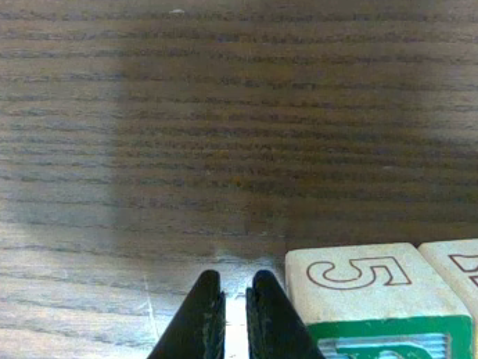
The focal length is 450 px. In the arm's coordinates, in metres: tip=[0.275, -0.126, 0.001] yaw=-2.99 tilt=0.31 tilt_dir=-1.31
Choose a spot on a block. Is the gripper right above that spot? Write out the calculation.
Block: pixel (384, 315)
Going straight down, the gripper lands at: (229, 273)
Gap right in the picture ≈ 0.027 m
Gap up in the picture ≈ 0.006 m (measured parallel to the ground, though from here the point appears below the landing spot)
Picture right, in the arm's axes = (cos(yaw), sin(yaw)) = (cos(-2.99), sin(-2.99)) = (-0.989, -0.151)
Picture up, in the arm's axes = (-sin(yaw), cos(yaw)) = (0.151, -0.989)
Move = gap right × picture right + gap up × picture up = 0.027 × (-0.989, -0.151) + 0.006 × (0.151, -0.989) = (-0.026, -0.010) m
Goal = tip + move = (0.275, -0.126) + (-0.026, -0.010) = (0.249, -0.136) m
Length of the move = √((-0.026)² + (-0.010)²) = 0.028 m
Lined up (within 0.02 m)? 0.028 ≥ 0.02, so no
